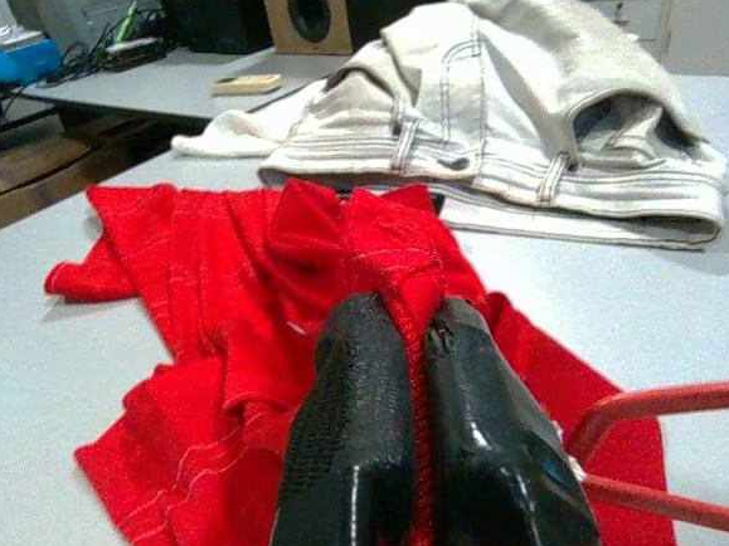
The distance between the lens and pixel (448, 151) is 17.6 inches.
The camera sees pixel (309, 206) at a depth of 13.7 inches.
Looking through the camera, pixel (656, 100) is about 15.5 inches away.
